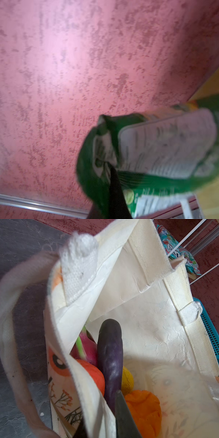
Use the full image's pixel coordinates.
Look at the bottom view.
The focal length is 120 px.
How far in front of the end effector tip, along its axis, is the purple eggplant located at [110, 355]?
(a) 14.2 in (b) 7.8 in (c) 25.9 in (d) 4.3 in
d
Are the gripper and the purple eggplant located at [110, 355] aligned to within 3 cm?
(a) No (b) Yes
a
